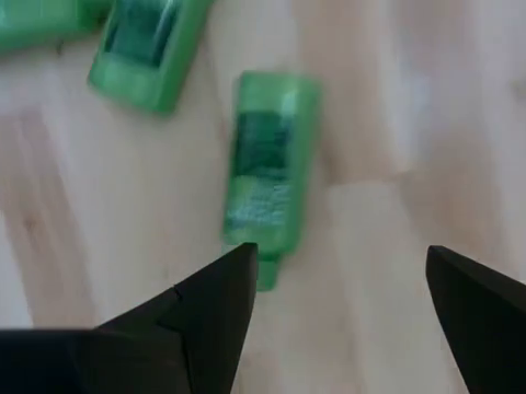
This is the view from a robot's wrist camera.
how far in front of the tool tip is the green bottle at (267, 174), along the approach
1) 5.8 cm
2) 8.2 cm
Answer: 1
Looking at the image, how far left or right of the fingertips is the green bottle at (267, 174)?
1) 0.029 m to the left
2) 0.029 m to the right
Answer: 1
